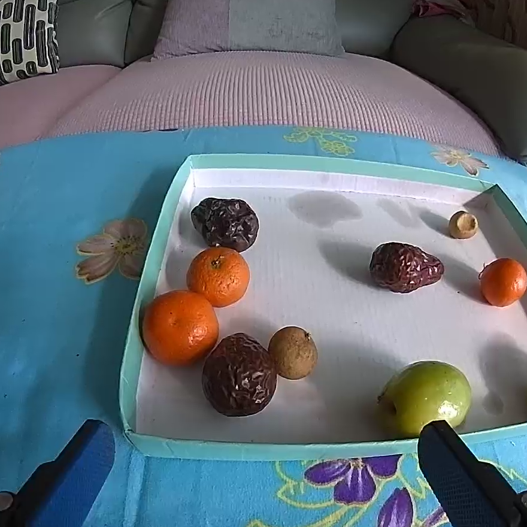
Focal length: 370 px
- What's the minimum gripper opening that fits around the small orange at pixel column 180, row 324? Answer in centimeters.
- 3.9 centimeters.
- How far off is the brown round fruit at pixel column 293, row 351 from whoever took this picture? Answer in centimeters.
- 17.8 centimeters.
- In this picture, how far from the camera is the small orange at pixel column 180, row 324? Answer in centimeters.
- 17.4 centimeters.
